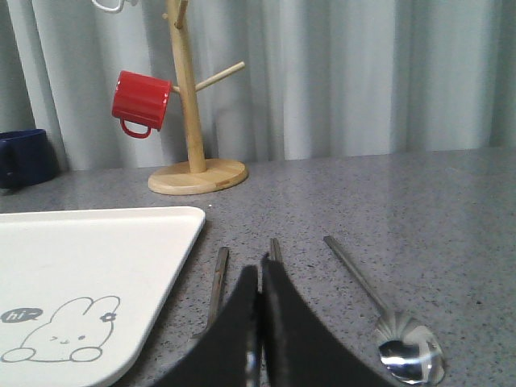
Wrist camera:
Operator: If a detector's box slid from the spoon at pixel (403, 350) onto the chopsticks at pixel (218, 274) by mistake, did it slide right or left?
Robot: left
Operator: Would moving the spoon at pixel (403, 350) leftward in the camera view bring it horizontally closer to the chopsticks at pixel (218, 274)?
Robot: yes
